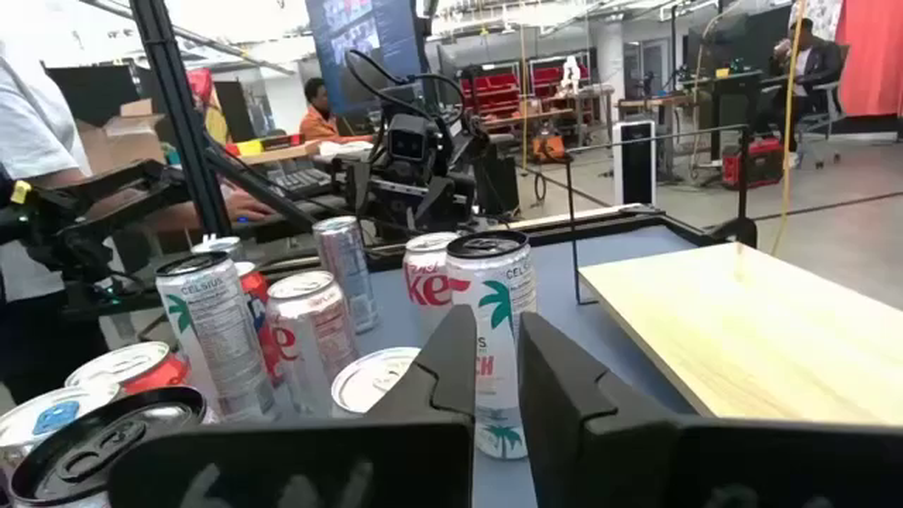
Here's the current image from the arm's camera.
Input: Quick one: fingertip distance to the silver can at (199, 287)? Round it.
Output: The fingertips are 29 cm from the silver can at (199, 287).
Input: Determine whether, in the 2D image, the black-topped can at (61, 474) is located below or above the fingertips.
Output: In the 2D image, the black-topped can at (61, 474) is below the fingertips.
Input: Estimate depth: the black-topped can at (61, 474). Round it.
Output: 18 cm.
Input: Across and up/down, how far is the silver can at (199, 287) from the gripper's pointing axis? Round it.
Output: To line the gripper up with the silver can at (199, 287) in its own frame, it should move 20 cm left and 8 cm down.
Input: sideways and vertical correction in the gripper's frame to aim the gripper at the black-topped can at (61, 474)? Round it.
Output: To line the gripper up with the black-topped can at (61, 474) in its own frame, it should move 17 cm left and 9 cm down.
